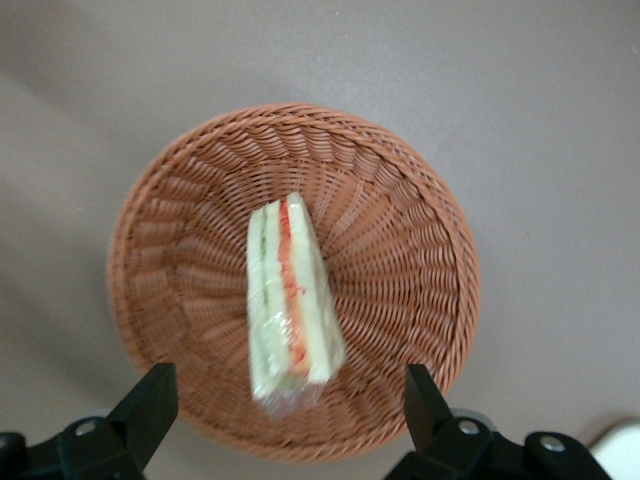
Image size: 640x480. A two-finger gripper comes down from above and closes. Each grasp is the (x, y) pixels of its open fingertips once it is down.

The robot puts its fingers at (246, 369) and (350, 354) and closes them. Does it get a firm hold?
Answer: Yes

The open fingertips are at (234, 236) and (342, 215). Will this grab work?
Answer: No

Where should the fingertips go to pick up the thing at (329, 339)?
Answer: [[241, 362], [346, 334]]

